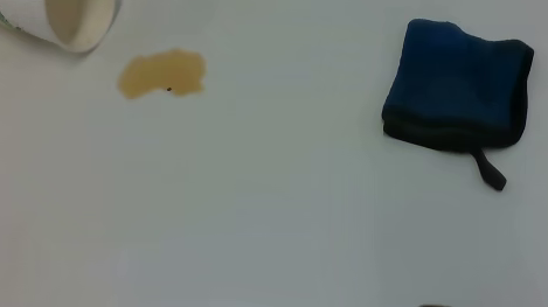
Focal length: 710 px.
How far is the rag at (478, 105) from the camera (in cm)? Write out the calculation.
True span ≈ 10.3 cm
Edge pixels: (394, 80), (525, 120)
Apparent span = sqrt((525 - 394)^2 + (120 - 80)^2) = 137 px
Distance from the camera = focal length * true span / apparent span = 710 * 10.3 / 137 = 53.4 cm
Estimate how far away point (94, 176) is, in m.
0.548
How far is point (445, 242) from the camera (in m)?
0.500
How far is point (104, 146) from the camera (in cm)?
56.3
